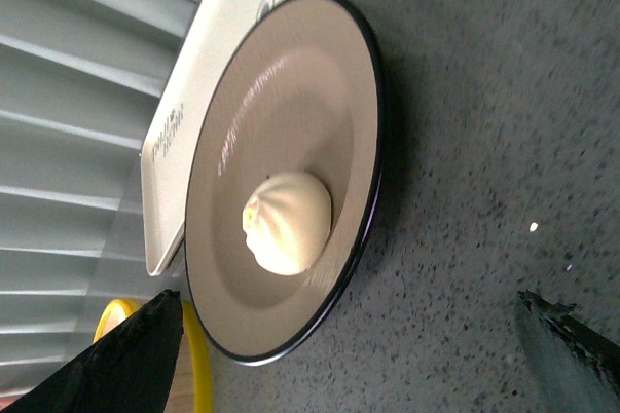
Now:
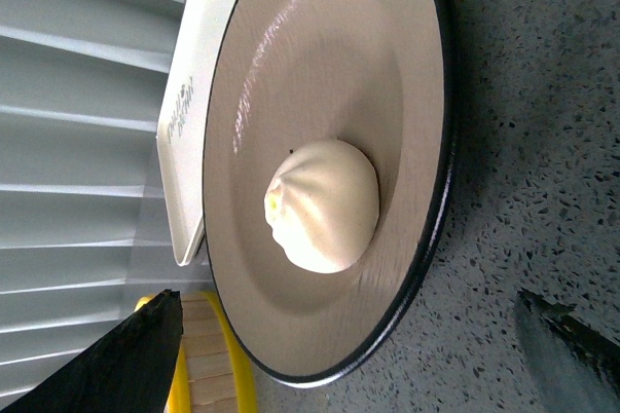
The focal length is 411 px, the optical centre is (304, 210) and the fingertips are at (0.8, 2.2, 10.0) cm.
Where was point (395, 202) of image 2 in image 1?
[341, 220]
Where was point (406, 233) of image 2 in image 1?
[345, 242]
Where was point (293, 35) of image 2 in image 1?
[278, 86]
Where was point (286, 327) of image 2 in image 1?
[248, 319]
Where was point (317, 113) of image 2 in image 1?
[291, 149]
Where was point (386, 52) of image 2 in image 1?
[345, 110]
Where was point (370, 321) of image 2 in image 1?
[316, 306]
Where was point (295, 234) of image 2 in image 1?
[265, 242]
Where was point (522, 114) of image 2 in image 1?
[437, 166]
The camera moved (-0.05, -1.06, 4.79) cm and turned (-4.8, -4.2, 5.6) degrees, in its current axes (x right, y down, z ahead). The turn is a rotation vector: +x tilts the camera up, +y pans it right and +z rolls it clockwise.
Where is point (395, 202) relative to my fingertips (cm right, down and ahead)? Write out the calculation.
Match in image 1: (341, 220)
Lens distortion: small
With the camera's turn undone = (341, 220) rotated by (4.8, 4.2, -5.6) degrees = (371, 180)
Shift in x = 371 − 395 = -24 px
Pixels from centre = 371 − 304 = 67 px
Depth = (focal length × move right − pixels from centre × move ahead) / shift = (411 × (-0.05) − 67 × 4.79) / (-24) = (-20.55 − 320.93) / (-24) = -341.48 / (-24) = 14.2 cm
Right of the camera = (x − centre x) × depth / focal length = (395 − 304) × 14.2 / 411 = 3.1 cm
Down from the camera = (y − centre y) × depth / focal length = (202 − 210) × 14.2 / 411 = -0.3 cm
From the fingertips = (right, down, depth) − fingertips = (3.1, -0.3, 14.2) − (0.8, 2.2, 10.0) = (2.3, -2.5, 4.2) cm
Between the fingers? no
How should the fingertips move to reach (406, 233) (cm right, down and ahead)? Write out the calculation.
Match in image 1: (345, 242)
Lens distortion: small
With the camera's turn undone = (345, 242) rotated by (4.8, 4.2, -5.6) degrees = (377, 202)
Shift in y = 202 − 233 = -31 px
Pixels from centre = 202 − 210 = -8 px
Depth = (focal length × move down − pixels from centre × move ahead) / shift = (411 × (-1.06) − (-8) × 4.79) / (-31) = (-435.66 − (-38.32)) / (-31) = -397.34 / (-31) = 12.8 cm
Right of the camera = (x − centre x) × depth / focal length = (406 − 304) × 12.8 / 411 = 3.2 cm
Down from the camera = (y − centre y) × depth / focal length = (233 − 210) × 12.8 / 411 = 0.7 cm
From the fingertips = (right, down, depth) − fingertips = (3.2, 0.7, 12.8) − (0.8, 2.2, 10.0) = (2.4, -1.5, 2.8) cm
Between the fingers? no
